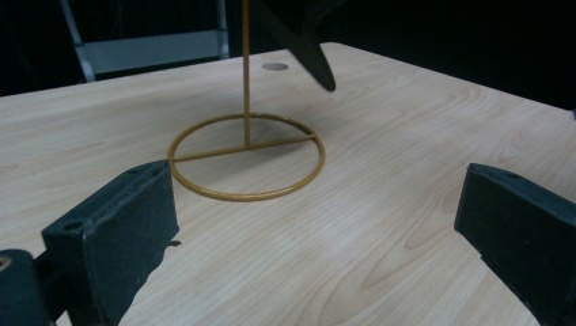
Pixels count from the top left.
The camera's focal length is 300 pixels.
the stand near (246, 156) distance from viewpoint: 30 centimetres
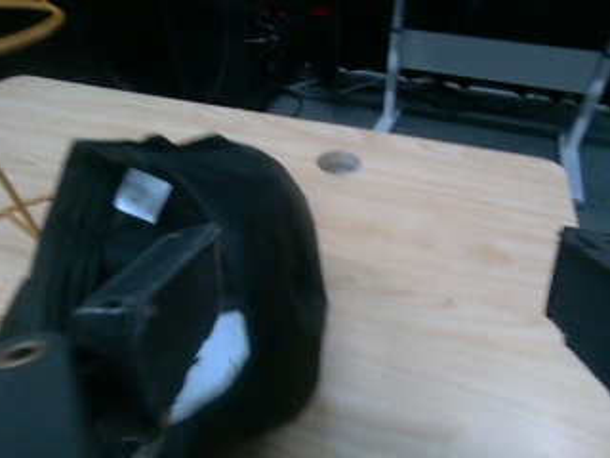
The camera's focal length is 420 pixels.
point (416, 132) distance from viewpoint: 174 centimetres
